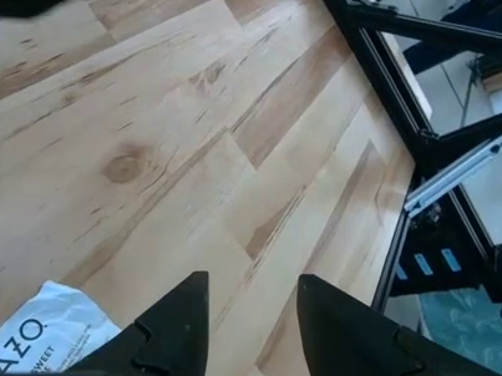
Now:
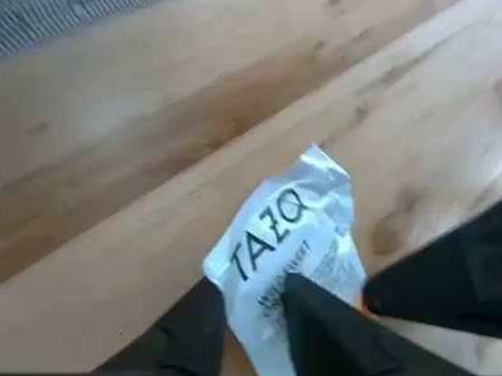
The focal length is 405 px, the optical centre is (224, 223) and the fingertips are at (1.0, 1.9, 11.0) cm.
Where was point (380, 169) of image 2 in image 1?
[98, 131]
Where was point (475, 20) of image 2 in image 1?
[154, 43]
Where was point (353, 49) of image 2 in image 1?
[50, 65]
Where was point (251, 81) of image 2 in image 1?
out of view
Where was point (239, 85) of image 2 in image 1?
out of view
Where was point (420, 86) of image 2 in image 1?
[117, 83]
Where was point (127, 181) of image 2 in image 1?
out of view
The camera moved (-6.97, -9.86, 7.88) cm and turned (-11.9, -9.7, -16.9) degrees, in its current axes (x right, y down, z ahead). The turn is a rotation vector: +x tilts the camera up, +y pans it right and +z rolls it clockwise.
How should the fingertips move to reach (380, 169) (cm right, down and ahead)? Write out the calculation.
In image 1: (98, 131)
Lens distortion: small
With the camera's turn undone = (98, 131) rotated by (11.9, 9.7, 16.9) degrees = (208, 17)
Parallax in x = 208 - 380 = -172 px
Pixels from centre = 208 - 224 = -16 px
Depth = (focal length × move right - pixels from centre × move ahead) / parallax = (405 × (-6.97) - (-16) × 7.88) / (-172) = (-2822.85 - (-126.08)) / (-172) = -2696.77 / (-172) = 15.7 cm
Right of the camera = (x - centre x) × depth / focal length = (380 - 224) × 15.7 / 405 = 6.0 cm
Down from the camera = (y - centre y) × depth / focal length = (169 - 223) × 15.7 / 405 = -2.1 cm
From the fingertips = (right, down, depth) - fingertips = (6.0, -2.1, 15.7) - (1.0, 1.9, 11.0) = (5.0, -4.0, 4.7) cm
Would closing now pinch that exact spot? no
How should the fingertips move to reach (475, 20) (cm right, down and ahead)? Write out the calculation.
In image 1: (154, 43)
Lens distortion: small
With the camera's turn undone = (154, 43) rotated by (11.9, 9.7, 16.9) degrees = (293, -72)
Parallax in x = 293 - 475 = -182 px
Pixels from centre = 293 - 224 = 69 px
Depth = (focal length × move right - pixels from centre × move ahead) / parallax = (405 × (-6.97) - 69 × 7.88) / (-182) = (-2822.85 - 543.72) / (-182) = -3366.57 / (-182) = 18.5 cm
Right of the camera ≈ 11.6 cm
Down from the camera ≈ -9.4 cm
From the fingertips = (right, down, depth) - fingertips = (11.6, -9.4, 18.5) - (1.0, 1.9, 11.0) = (10.6, -11.3, 7.5) cm
Would closing now pinch that exact spot? no
